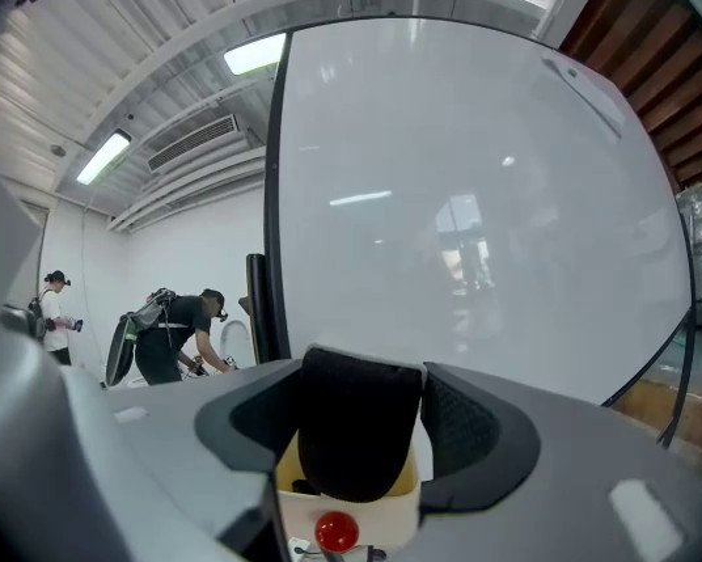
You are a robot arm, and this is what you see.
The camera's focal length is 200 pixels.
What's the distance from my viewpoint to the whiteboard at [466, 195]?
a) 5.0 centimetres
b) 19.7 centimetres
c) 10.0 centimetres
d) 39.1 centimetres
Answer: b
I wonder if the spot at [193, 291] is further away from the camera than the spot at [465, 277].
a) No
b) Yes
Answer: b
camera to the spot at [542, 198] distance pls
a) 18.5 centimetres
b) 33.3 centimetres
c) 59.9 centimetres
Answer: a
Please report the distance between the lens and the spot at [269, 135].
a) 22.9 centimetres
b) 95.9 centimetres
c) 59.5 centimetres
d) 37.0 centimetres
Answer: a
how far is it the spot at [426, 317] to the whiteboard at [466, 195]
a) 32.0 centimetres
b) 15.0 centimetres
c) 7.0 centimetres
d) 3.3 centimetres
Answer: b
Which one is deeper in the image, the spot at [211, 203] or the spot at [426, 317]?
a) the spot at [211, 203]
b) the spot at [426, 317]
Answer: a
